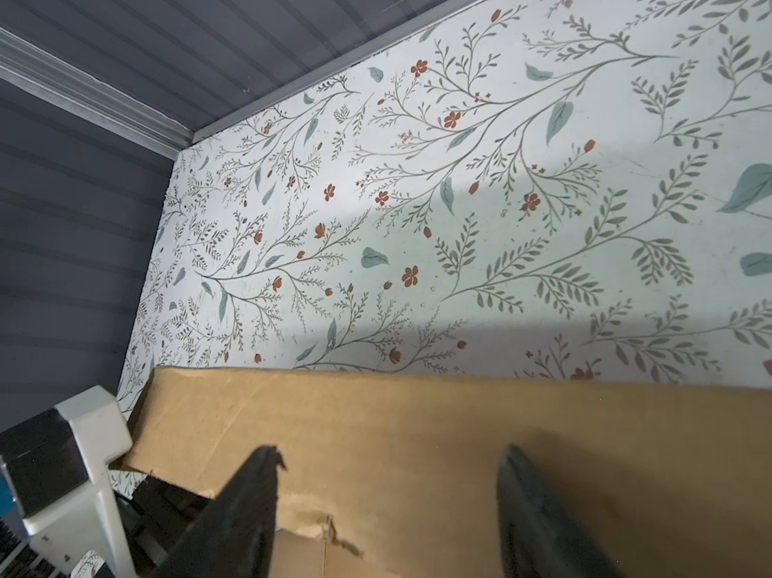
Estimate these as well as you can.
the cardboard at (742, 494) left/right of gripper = right
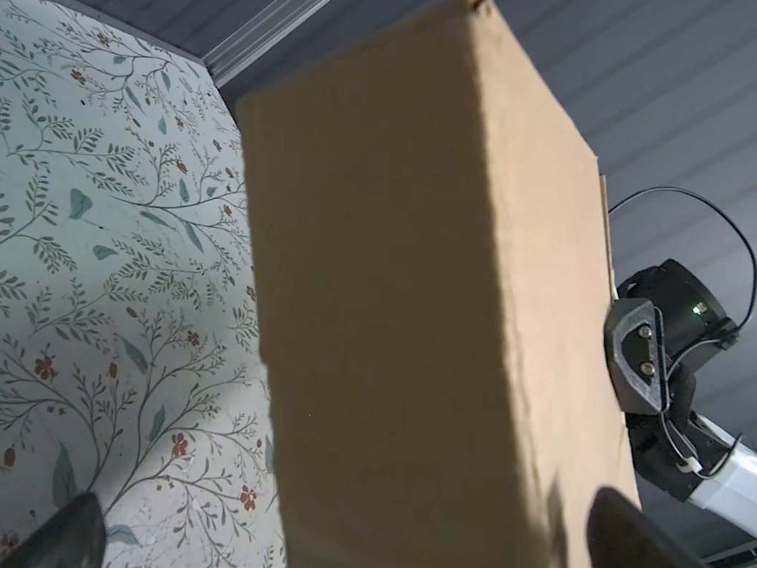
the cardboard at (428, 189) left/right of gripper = right
